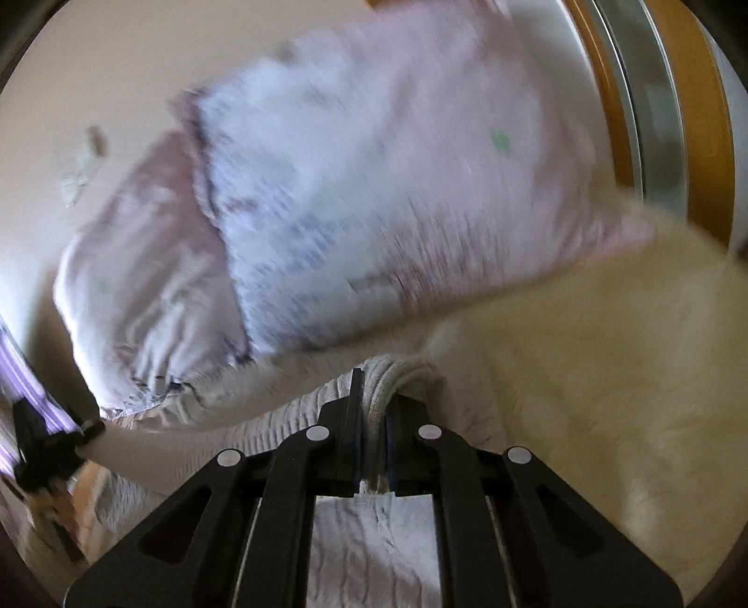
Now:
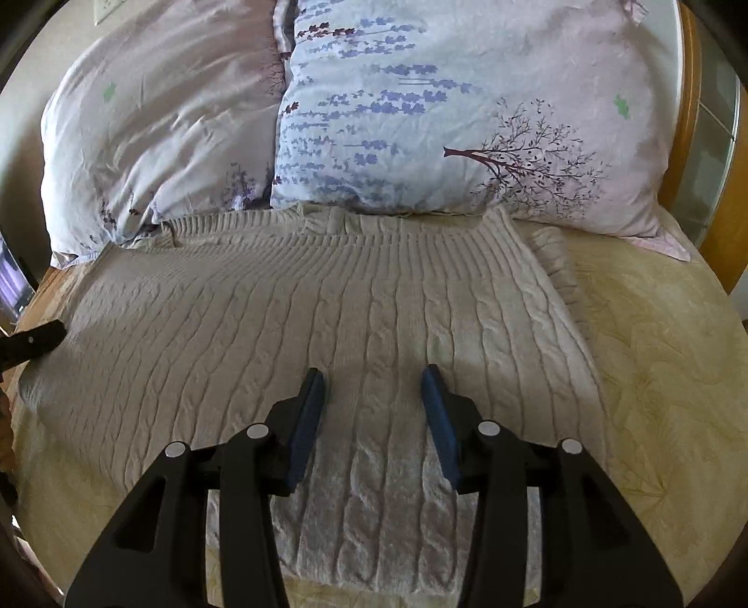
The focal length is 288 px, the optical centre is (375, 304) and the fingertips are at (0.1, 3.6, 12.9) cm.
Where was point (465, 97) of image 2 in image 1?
[347, 232]
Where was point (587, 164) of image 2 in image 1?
[480, 226]
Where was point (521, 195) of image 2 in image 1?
[431, 289]
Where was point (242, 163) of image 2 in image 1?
[223, 329]
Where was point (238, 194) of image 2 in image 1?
[229, 353]
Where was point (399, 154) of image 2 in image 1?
[319, 302]
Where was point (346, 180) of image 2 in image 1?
[293, 333]
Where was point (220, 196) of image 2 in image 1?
[217, 357]
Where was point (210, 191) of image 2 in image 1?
[208, 355]
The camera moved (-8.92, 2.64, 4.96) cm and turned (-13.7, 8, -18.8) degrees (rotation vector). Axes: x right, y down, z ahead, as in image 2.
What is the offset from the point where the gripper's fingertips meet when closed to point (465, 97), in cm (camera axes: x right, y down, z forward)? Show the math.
In image 1: (347, 232)
Lens distortion: too large to triangulate
Depth ≈ 16.1 cm
Right of the camera ≈ 6.6 cm
Down from the camera ≈ -15.1 cm
Offset = (right, down, depth) - fingertips = (6.6, -15.1, 16.1) - (0.1, 3.6, 12.9) = (6.5, -18.7, 3.2) cm
Would the fingertips close on that exact spot? no
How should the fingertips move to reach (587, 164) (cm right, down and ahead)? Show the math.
In image 1: (480, 226)
Lens distortion: too large to triangulate
Depth ≈ 16.2 cm
Right of the camera ≈ 16.9 cm
Down from the camera ≈ -11.2 cm
Offset = (right, down, depth) - fingertips = (16.9, -11.2, 16.2) - (0.1, 3.6, 12.9) = (16.8, -14.8, 3.3) cm
Would the fingertips close on that exact spot? no
